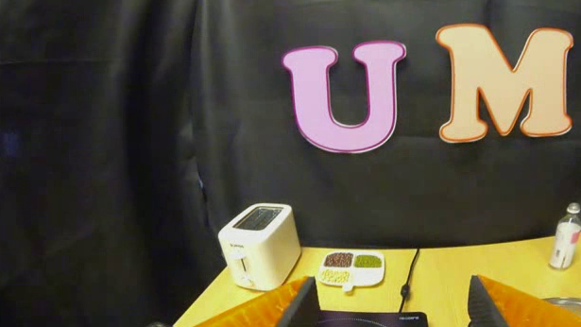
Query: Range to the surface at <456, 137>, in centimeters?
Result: Looks like 59.2 cm.
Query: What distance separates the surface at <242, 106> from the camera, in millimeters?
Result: 781 mm or so.
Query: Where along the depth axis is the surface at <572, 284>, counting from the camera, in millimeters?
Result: Roughly 385 mm from the viewpoint.
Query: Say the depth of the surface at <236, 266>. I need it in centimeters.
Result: I'd estimate 62.7 cm.
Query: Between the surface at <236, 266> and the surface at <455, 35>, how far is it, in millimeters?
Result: Roughly 755 mm.
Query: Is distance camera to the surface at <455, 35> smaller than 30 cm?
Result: no
